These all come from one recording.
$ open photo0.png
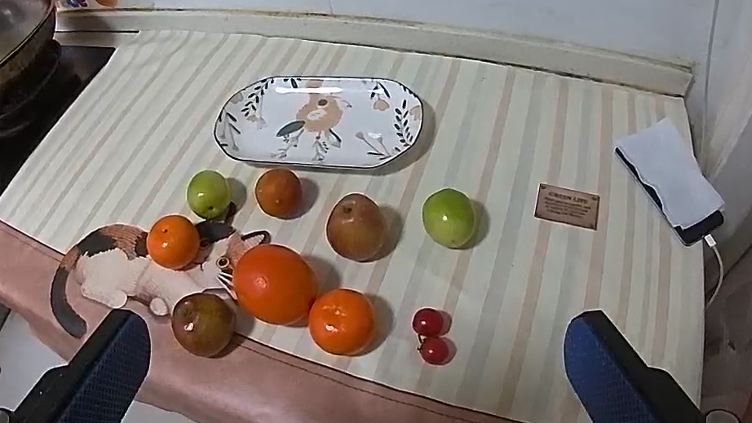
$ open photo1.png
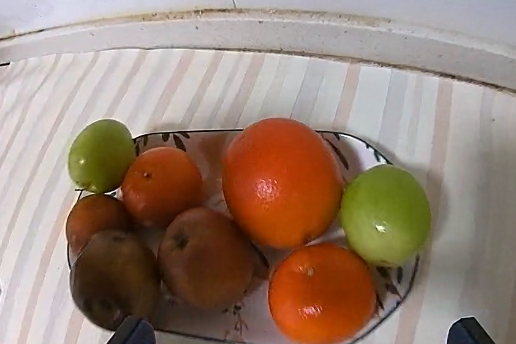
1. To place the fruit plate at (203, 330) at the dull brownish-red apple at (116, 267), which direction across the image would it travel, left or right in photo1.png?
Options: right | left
left
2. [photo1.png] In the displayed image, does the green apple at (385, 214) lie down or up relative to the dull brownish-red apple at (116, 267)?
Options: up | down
up
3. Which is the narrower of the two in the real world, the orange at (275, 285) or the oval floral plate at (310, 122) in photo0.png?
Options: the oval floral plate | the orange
the orange
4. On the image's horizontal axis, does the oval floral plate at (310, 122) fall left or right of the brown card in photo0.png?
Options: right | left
left
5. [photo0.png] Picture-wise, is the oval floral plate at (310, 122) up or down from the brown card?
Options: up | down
up
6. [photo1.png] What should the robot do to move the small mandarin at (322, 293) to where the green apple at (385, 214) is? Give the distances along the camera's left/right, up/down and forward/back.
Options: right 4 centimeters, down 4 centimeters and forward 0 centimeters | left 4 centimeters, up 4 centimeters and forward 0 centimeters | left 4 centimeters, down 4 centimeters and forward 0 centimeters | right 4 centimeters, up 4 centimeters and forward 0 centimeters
right 4 centimeters, up 4 centimeters and forward 0 centimeters
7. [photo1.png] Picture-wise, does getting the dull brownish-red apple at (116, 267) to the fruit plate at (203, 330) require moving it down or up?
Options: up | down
down
